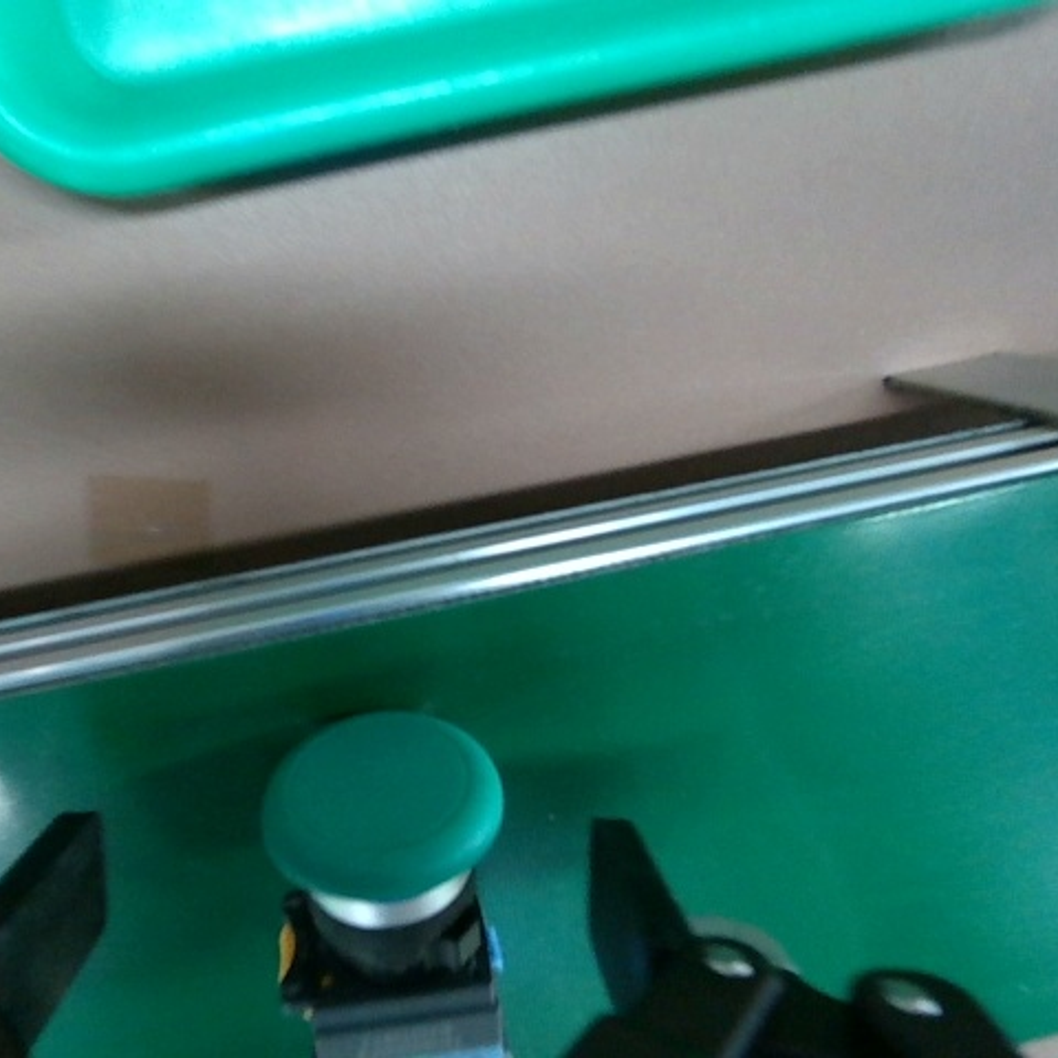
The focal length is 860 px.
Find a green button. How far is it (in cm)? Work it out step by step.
Pixel: (384, 805)
Opposite edges: (265, 806), (501, 806)
Span in the image = 501 − 265 = 236 px
Actual span ≈ 4.2 cm
Distance from the camera = focal length × actual span ÷ span in the image = 860 × 4.2 ÷ 236 = 15.3 cm
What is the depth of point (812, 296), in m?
0.210
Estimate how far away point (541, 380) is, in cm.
20.9
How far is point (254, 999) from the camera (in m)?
0.171
